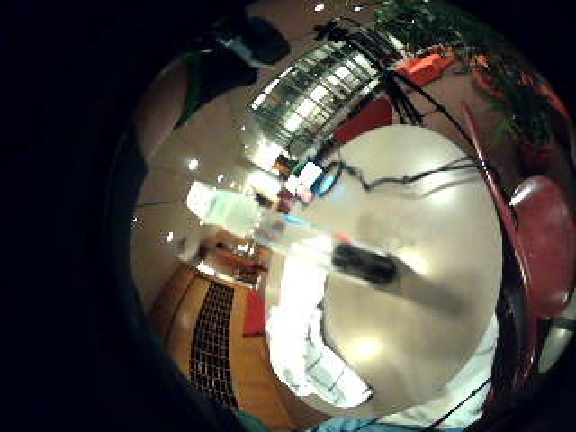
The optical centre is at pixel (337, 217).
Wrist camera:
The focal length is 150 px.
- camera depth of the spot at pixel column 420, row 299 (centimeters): 14.3
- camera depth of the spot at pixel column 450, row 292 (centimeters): 11.3
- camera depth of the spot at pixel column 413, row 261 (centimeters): 17.3
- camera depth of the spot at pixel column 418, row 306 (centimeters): 14.1
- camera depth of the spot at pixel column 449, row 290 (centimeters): 11.6
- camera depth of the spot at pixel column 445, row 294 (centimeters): 11.8
